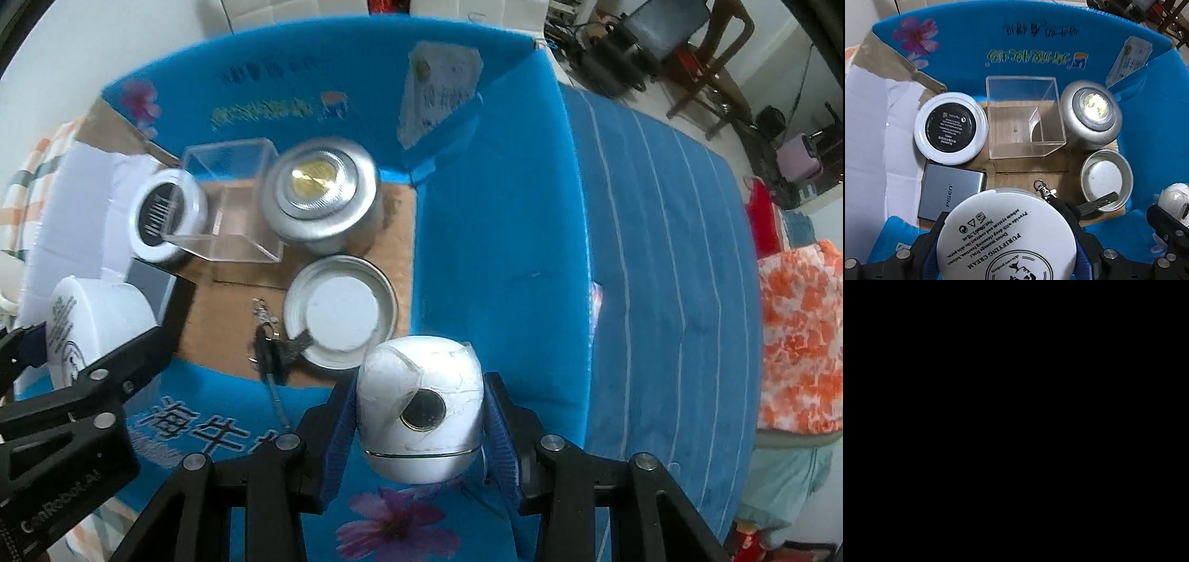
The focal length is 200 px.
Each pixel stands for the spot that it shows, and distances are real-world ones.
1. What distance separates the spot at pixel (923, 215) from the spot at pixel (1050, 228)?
It comes to 11.9 cm.
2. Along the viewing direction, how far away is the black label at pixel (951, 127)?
17.2 cm or so.
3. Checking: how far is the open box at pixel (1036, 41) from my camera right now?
Maybe 16.9 cm.
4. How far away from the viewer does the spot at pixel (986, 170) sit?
It's 20.3 cm away.
